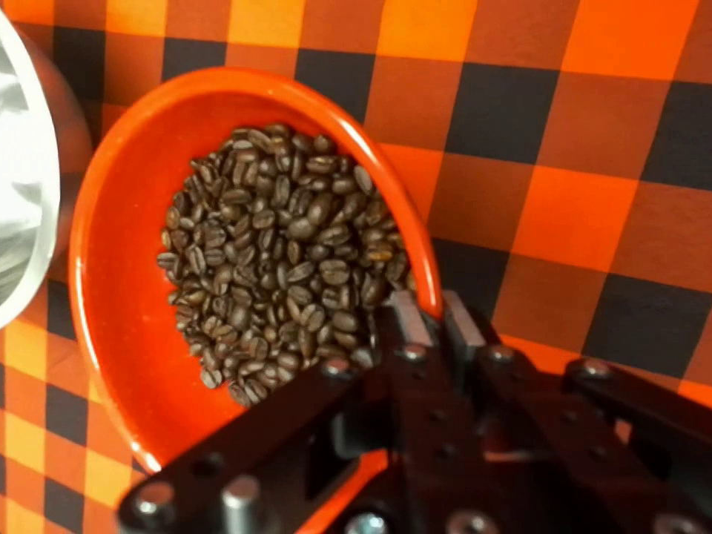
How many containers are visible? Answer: There are two containers, one of them only partly in view.
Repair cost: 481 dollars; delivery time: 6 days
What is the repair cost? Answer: 481 dollars
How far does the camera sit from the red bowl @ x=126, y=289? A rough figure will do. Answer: 23 centimeters
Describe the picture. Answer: A black gripper reaches over the rim of an orange-red bowl of coffee beans on a checkered cloth, with part of a silver container at the left.
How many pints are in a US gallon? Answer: There are 8 pints in a US gallon.
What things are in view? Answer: An orange-red bowl, coffee beans, a checkered cloth, a black gripper and part of a silver container with a pale rim.
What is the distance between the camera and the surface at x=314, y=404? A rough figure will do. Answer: 11 centimeters
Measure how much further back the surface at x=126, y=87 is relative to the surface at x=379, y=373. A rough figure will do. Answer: 19 centimeters
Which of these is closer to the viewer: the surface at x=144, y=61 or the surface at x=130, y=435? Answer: the surface at x=130, y=435
